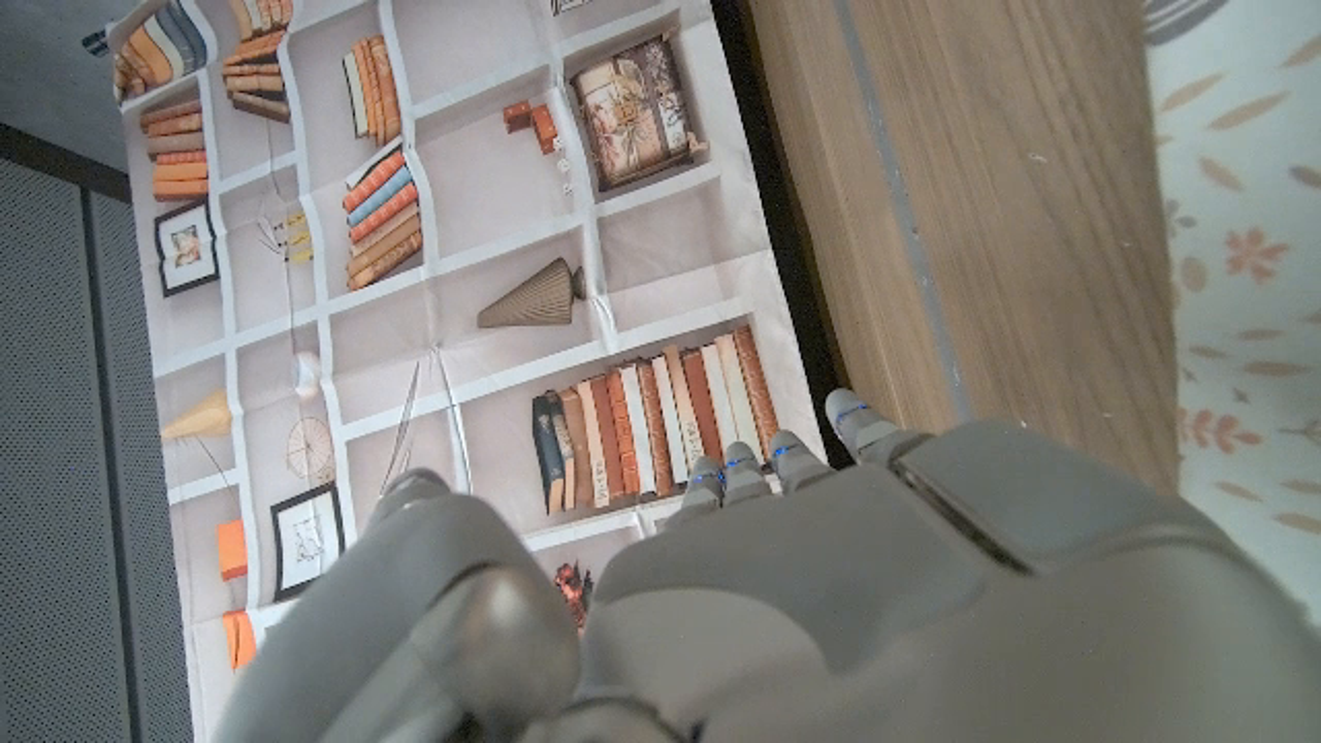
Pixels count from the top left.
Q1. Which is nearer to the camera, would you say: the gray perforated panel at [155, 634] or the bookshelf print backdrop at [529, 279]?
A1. the bookshelf print backdrop

